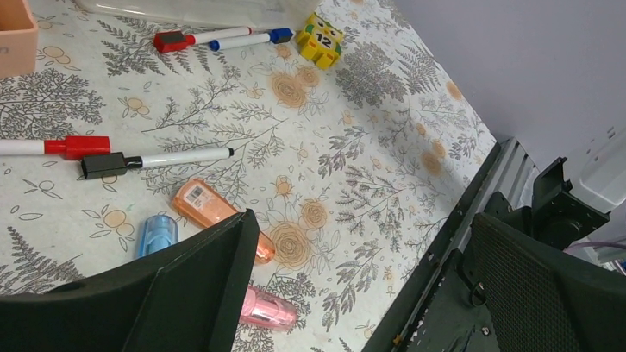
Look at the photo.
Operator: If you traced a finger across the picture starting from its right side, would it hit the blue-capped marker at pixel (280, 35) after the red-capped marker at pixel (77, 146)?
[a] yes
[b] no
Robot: b
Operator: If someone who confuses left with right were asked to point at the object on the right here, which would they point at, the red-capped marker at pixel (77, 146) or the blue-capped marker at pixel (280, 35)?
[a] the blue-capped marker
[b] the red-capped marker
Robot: b
